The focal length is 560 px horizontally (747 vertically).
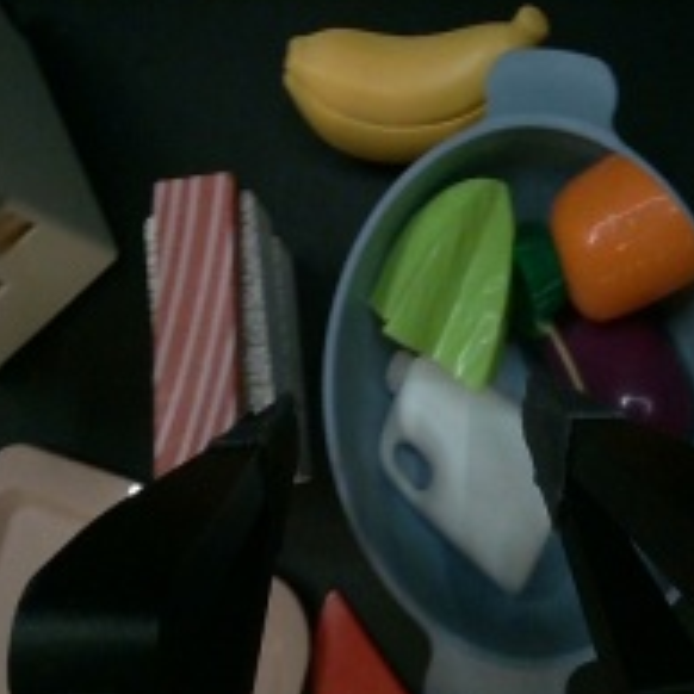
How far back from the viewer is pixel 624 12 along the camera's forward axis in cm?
22.4

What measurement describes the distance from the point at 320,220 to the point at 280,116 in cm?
4.1

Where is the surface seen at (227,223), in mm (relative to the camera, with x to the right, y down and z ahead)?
(-38, -29, 180)

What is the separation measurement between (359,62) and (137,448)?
6.07 inches

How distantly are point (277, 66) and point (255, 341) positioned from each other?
0.117m

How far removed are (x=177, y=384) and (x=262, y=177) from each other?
3.92 inches

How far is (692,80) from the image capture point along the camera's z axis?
21.5 centimetres

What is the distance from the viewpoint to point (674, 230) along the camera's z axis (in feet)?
0.531

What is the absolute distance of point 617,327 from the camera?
0.592 ft

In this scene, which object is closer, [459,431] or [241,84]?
[459,431]

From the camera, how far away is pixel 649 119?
0.712 ft

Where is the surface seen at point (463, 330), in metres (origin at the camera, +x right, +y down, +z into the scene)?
(0.040, -0.004, 0.192)

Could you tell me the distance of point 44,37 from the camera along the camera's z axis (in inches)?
11.26

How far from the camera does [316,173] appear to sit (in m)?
0.246

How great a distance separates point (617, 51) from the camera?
0.223m

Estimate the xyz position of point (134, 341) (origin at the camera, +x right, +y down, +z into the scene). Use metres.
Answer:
(-0.095, -0.002, 0.257)

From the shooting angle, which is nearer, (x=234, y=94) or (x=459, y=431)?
(x=459, y=431)

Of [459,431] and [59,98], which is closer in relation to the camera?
[459,431]

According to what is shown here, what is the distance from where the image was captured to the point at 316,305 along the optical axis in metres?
0.240

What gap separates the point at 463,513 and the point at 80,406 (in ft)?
0.573

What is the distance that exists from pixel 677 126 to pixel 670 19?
1.37 inches
